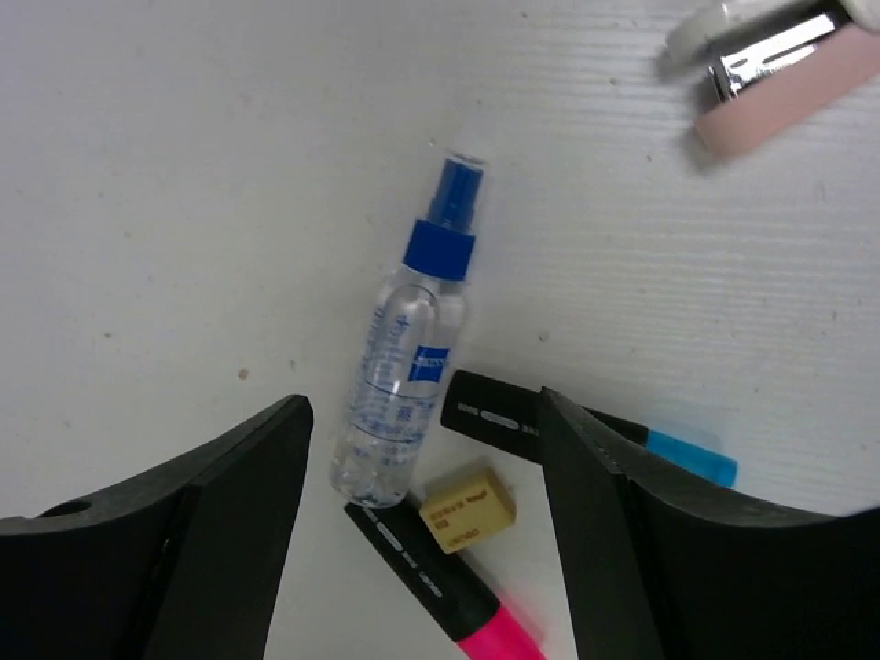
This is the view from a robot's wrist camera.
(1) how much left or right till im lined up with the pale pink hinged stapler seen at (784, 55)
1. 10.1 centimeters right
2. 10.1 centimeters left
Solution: 1
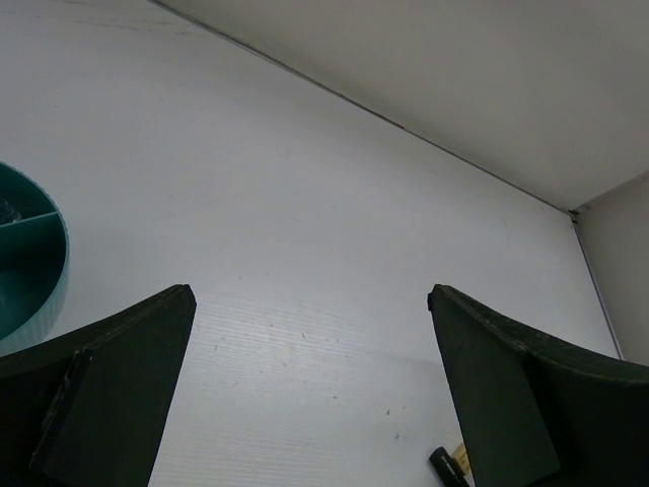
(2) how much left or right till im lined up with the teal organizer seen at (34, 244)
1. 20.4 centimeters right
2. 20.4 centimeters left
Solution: 2
